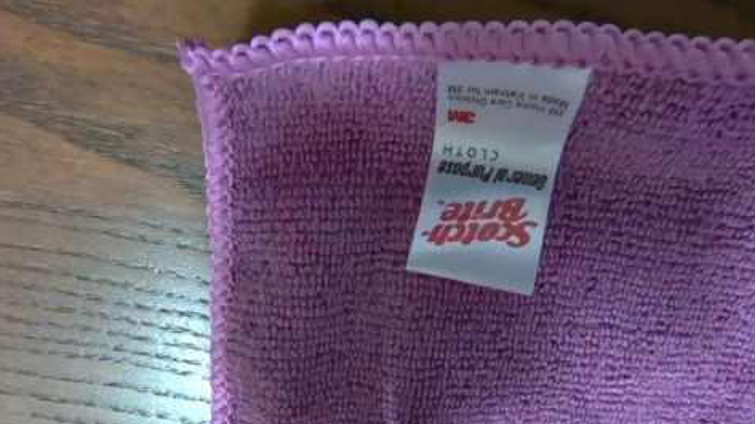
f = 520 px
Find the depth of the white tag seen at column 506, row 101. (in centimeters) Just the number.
8.5
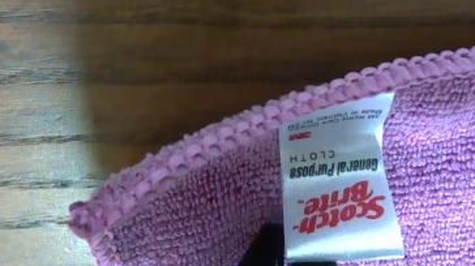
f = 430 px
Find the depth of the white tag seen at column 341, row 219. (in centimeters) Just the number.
8.0
